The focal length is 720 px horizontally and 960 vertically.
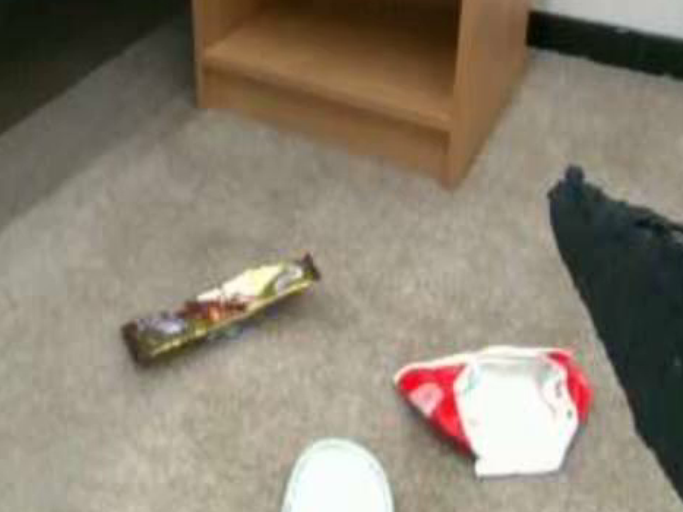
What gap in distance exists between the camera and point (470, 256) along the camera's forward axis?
819 millimetres

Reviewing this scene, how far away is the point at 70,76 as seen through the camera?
43.27 inches

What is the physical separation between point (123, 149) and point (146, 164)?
5.3cm

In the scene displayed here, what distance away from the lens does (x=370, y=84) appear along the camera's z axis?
3.095 feet

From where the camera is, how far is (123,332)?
27.33 inches

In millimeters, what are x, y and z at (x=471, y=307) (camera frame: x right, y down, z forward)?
(127, 38, 759)

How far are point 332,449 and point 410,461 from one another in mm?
71

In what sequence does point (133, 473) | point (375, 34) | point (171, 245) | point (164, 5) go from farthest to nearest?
point (164, 5)
point (375, 34)
point (171, 245)
point (133, 473)

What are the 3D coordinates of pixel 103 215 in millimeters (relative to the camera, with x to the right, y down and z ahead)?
(-293, -37, 843)

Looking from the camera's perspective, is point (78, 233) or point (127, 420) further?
point (78, 233)

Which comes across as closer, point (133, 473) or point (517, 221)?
point (133, 473)

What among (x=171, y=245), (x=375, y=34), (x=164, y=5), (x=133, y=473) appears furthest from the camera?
(x=164, y=5)

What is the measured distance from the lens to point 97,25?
49.28 inches

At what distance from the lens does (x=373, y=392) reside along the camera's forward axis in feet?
2.214

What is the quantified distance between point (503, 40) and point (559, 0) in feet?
0.737

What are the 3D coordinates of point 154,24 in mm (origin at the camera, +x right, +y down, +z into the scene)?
(-339, -317, 1248)

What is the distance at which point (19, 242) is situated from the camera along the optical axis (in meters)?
0.800

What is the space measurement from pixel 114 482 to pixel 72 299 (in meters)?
0.211

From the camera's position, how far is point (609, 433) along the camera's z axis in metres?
0.656

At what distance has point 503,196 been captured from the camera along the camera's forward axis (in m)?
0.901

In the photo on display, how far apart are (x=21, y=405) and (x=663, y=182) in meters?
0.757

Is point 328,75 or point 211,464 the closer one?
point 211,464

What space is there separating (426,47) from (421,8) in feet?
0.394
